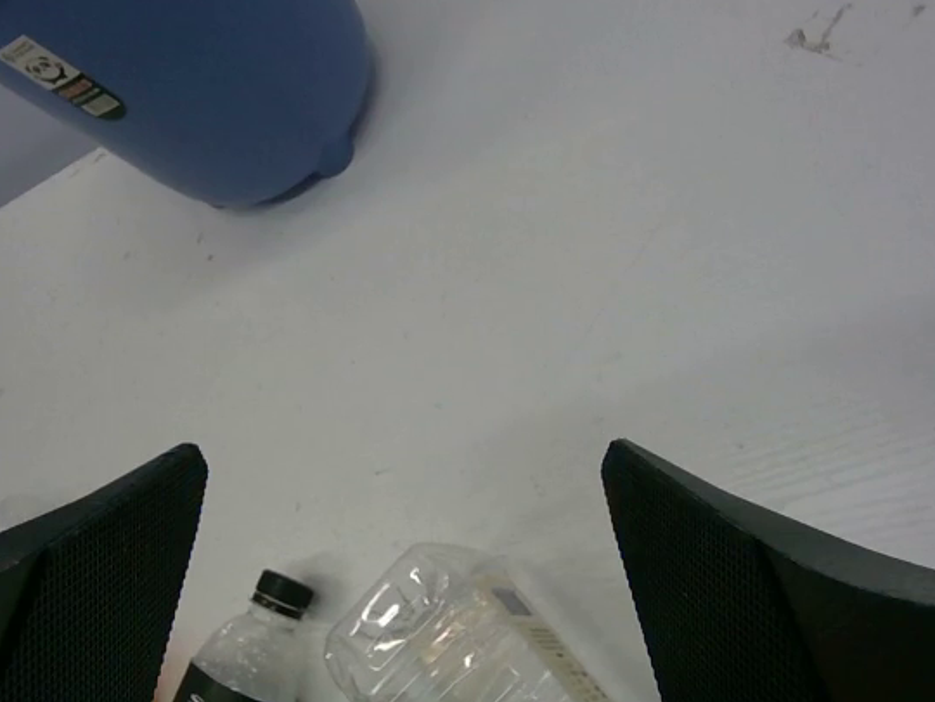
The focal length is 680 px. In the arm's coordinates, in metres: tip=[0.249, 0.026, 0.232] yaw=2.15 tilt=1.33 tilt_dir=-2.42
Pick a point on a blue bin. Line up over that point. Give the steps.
Blue bin: at (206, 54)
Spot straight below the gripper: (632, 560)
Error right in the image ≈ -0.167 m
Error up in the image ≈ 0.268 m
Image right, in the arm's axes = (cos(yaw), sin(yaw)) = (cos(2.15), sin(2.15)) = (-0.547, 0.837)
Image up, in the arm's axes = (-sin(yaw), cos(yaw)) = (-0.837, -0.547)
Move = error right * image right + error up * image up = -0.167 * (-0.547, 0.837) + 0.268 * (-0.837, -0.547) = (-0.133, -0.286) m
New position = tip + move = (0.249, 0.026) + (-0.133, -0.286) = (0.116, -0.260) m
Length of the move = sqrt((-0.133)^2 + (-0.286)^2) = 0.315 m
Lined up before moving (within 0.02 m)? 0.315 >= 0.02, so no
